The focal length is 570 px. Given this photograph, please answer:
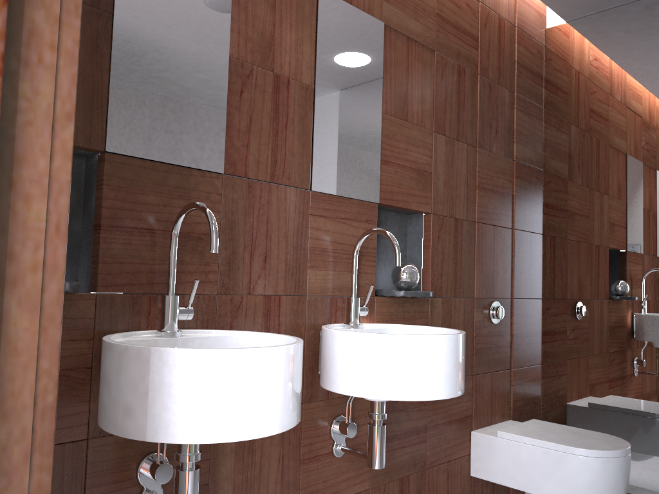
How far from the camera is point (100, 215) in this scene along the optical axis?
1282 mm

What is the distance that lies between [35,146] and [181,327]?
91 cm

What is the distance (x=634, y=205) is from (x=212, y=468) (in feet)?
6.91

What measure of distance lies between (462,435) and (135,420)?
1605 mm

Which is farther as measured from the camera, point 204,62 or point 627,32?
point 627,32

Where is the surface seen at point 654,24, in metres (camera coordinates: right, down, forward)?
(1.44, -0.98, 2.52)

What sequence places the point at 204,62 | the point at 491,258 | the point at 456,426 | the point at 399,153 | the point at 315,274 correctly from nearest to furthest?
the point at 204,62
the point at 315,274
the point at 399,153
the point at 456,426
the point at 491,258

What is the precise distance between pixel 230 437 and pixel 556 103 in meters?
2.45

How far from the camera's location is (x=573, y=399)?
2.66 meters

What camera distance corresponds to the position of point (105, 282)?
4.20 feet

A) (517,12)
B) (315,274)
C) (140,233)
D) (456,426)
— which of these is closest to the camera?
(140,233)

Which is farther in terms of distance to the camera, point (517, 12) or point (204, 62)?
point (517, 12)

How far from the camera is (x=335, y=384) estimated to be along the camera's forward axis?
60.1 inches

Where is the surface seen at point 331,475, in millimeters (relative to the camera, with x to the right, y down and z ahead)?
(7, 707, 1764)

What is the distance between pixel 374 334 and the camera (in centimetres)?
147

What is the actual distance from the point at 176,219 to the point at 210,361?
435 millimetres

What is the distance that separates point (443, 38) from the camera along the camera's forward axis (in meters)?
2.26

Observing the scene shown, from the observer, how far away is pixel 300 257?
1692 millimetres

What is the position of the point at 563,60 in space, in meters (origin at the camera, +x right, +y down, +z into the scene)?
(1.15, -0.92, 2.81)

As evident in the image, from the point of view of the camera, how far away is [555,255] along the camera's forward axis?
2767mm

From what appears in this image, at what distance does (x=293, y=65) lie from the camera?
5.54 ft

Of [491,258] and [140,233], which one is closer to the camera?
[140,233]

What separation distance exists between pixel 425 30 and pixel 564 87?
101 cm
